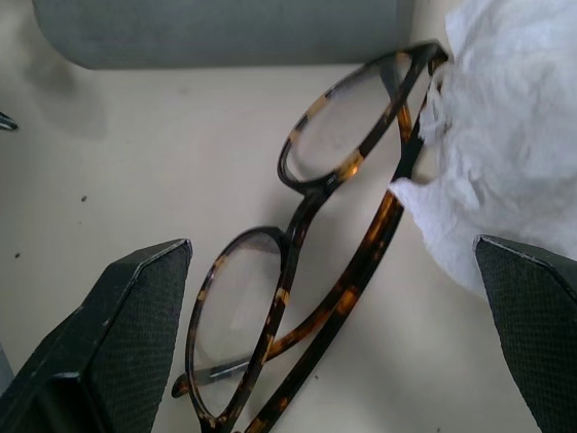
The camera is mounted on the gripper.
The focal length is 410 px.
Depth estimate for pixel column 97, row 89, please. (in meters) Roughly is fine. That's 0.19 meters.
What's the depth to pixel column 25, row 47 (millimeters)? 225 millimeters from the camera.
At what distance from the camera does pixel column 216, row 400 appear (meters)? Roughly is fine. It's roughly 0.12 meters from the lens.
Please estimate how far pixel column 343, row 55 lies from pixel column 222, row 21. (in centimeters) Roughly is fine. 4 centimeters
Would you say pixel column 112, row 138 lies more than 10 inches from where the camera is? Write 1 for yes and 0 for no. 0
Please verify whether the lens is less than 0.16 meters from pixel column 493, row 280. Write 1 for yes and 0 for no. 1
